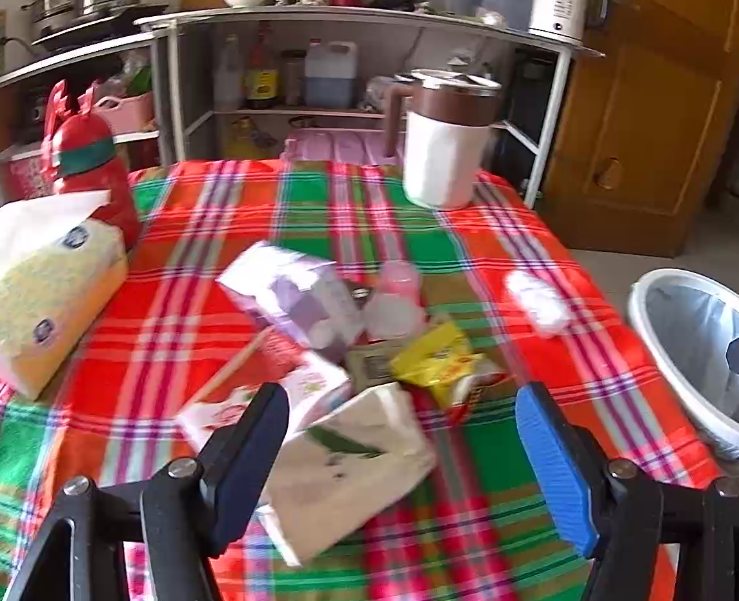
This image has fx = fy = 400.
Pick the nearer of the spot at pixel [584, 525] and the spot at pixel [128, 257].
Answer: the spot at pixel [584, 525]
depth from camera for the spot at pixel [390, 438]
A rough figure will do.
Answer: 167 millimetres
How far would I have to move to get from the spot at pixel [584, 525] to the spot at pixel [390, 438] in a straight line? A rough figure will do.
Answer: 114 millimetres
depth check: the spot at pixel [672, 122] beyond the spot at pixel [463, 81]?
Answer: yes
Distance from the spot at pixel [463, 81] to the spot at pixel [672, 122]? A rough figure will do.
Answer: 1241 millimetres
